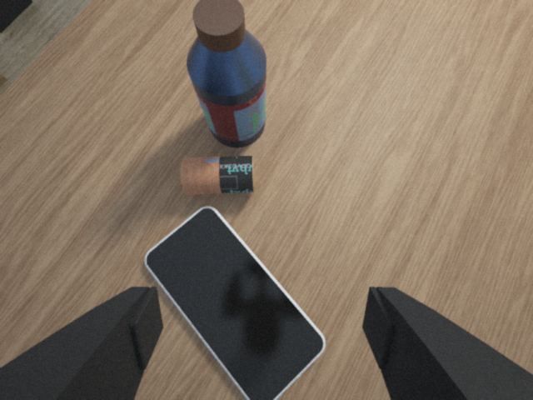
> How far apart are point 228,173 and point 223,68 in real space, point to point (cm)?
8 cm.
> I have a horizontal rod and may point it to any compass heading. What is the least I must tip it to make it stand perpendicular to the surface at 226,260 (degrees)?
90 deg.
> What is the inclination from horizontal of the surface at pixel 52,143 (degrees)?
0 deg.
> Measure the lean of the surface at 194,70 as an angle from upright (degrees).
33 deg.
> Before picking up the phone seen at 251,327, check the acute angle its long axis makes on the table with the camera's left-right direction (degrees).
49 deg.
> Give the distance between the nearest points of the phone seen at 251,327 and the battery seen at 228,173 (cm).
1 cm.
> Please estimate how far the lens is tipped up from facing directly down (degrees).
14 deg.
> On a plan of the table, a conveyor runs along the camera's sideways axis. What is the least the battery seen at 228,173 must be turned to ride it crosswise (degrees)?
84 deg.
